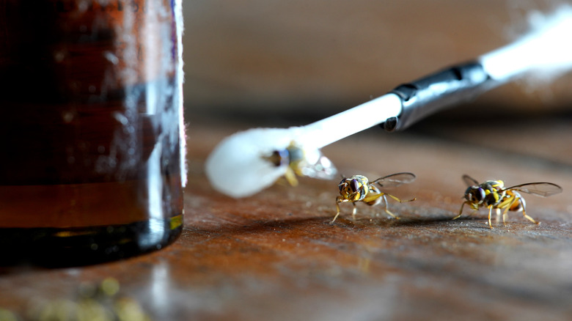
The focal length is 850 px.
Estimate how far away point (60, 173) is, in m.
0.062
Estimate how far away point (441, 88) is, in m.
0.079
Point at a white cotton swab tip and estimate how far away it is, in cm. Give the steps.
Position in the image: (259, 144)
Edges: (208, 177), (400, 102)
Size in pixels = sqrt((400 - 208)^2 + (177 - 102)^2) = 206 px
True size: about 1.7 cm
Distance from the camera = focal length * true size / size in pixels = 850 * 1.7 / 206 = 7.0 cm
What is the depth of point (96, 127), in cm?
6.2
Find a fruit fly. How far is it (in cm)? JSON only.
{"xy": [503, 196], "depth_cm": 7.6}
